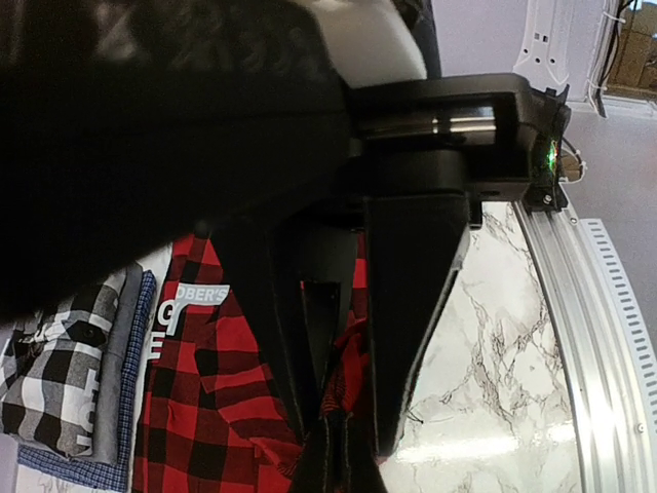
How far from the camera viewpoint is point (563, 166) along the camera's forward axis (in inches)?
17.53

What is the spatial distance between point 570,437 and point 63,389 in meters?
0.506

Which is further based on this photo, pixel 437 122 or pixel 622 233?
pixel 622 233

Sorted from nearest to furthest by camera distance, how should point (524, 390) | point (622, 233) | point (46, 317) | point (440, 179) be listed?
point (440, 179), point (524, 390), point (46, 317), point (622, 233)

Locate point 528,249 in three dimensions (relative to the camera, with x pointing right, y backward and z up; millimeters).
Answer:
(236, -380, 5)

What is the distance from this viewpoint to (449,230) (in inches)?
2.66

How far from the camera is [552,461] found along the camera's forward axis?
0.238 metres

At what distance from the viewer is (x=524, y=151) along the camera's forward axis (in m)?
0.067

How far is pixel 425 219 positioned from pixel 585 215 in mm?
460

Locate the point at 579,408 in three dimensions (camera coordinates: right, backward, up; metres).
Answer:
(0.242, -0.261, -0.153)

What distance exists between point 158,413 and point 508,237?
17.82 inches

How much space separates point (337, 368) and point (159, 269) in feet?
1.387

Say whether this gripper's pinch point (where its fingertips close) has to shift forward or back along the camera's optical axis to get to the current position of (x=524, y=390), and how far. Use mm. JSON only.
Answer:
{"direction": "forward", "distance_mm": 192}

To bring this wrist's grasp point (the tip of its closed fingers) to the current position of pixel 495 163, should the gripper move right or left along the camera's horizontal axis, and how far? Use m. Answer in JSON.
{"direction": "right", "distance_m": 0.036}

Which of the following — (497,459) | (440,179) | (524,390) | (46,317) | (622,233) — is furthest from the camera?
(622,233)

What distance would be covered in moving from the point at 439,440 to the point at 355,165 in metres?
0.292

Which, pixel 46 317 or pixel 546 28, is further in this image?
pixel 46 317

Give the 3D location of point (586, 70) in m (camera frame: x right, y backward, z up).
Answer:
(0.503, -0.500, 0.366)

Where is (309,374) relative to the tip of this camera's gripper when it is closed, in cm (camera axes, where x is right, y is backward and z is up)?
(-0.9, -1.3, 1.5)

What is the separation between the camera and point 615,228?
0.367 metres

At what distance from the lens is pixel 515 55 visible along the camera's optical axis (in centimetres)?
51.8

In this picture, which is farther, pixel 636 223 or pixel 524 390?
pixel 636 223

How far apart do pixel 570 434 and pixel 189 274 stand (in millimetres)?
469

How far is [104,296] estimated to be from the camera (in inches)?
13.13

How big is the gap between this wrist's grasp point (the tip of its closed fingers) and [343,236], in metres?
0.073

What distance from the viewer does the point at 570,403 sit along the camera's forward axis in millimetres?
267

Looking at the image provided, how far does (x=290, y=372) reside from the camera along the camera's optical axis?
95 millimetres
